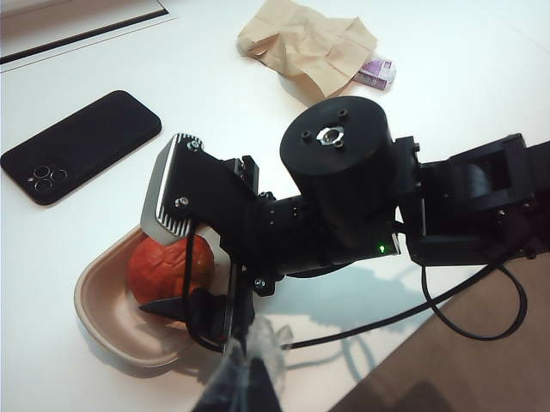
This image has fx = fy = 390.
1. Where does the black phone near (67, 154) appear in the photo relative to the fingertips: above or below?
above
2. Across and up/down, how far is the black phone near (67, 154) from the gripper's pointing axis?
left: 0.231 m and down: 0.079 m
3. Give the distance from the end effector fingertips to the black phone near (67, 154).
around 0.418 m
